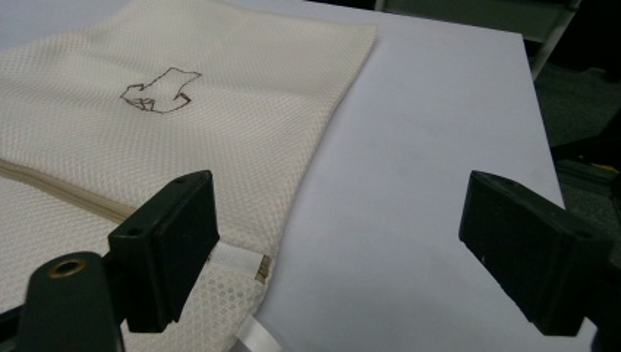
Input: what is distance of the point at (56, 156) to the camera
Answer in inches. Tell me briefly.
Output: The point at (56, 156) has a depth from the camera of 8.2 inches.
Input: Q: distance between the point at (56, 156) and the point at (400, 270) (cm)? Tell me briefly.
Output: The real-world distance between the point at (56, 156) and the point at (400, 270) is approximately 22.9 centimeters.
